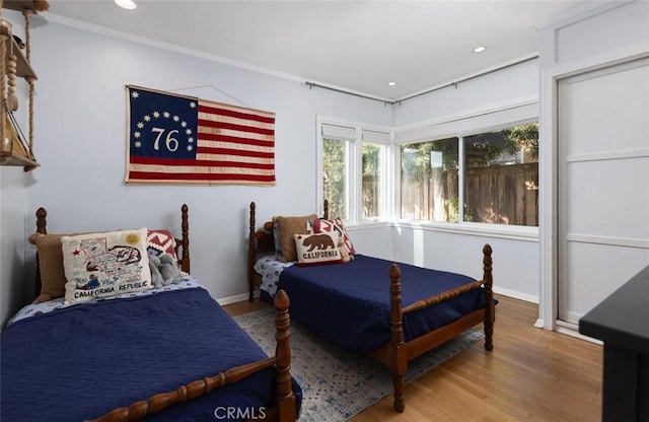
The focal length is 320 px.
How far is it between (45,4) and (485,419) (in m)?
3.25

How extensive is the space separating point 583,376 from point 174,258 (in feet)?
9.94

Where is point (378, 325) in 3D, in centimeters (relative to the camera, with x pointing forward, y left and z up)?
(188, -32, -68)

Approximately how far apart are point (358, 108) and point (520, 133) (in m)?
1.98

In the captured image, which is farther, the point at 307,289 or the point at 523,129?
the point at 523,129

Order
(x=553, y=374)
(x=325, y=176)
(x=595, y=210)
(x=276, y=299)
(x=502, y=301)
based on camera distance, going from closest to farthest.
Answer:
1. (x=276, y=299)
2. (x=553, y=374)
3. (x=595, y=210)
4. (x=502, y=301)
5. (x=325, y=176)

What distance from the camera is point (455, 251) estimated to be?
400 centimetres

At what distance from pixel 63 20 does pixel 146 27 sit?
59 cm

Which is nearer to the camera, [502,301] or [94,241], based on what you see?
[94,241]

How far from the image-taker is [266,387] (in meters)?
1.23

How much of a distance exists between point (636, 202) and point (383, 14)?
7.72ft

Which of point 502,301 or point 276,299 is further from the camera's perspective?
point 502,301

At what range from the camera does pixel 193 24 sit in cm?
262

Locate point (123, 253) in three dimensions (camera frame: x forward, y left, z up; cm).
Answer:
(215, 137, -29)

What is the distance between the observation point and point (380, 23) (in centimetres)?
260

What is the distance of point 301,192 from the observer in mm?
3863

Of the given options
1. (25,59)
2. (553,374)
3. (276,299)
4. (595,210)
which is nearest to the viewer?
(276,299)

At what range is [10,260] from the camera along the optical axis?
6.66 feet

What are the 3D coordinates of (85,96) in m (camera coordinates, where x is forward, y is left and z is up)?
(2.62, 1.97, 0.94)

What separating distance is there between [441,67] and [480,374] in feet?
9.92

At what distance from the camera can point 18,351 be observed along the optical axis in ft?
4.39

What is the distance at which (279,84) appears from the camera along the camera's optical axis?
12.0 ft

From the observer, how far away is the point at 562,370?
6.86ft
